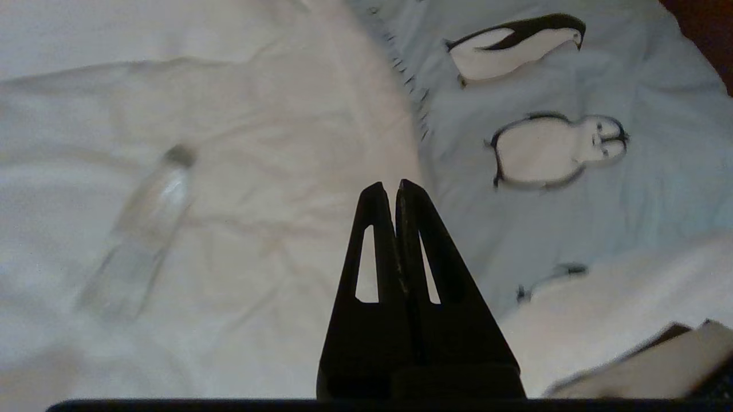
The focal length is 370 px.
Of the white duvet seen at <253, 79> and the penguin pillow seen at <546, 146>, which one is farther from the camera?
The white duvet

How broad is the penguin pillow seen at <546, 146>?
6.7 cm

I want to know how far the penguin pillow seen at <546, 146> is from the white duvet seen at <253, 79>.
44.9 cm

